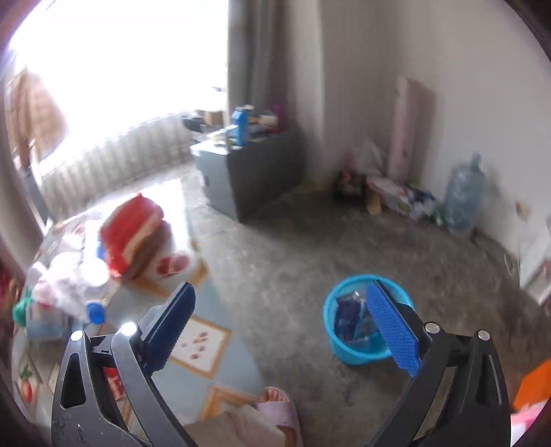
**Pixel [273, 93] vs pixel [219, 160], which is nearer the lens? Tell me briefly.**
It's pixel [219, 160].

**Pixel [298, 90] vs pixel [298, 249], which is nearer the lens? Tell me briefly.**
It's pixel [298, 249].

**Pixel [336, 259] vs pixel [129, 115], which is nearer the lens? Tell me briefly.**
It's pixel [336, 259].

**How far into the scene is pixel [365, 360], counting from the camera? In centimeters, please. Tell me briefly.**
I'd estimate 36.7 cm.

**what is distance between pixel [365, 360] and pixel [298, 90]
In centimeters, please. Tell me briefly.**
Estimated: 138.1 cm.

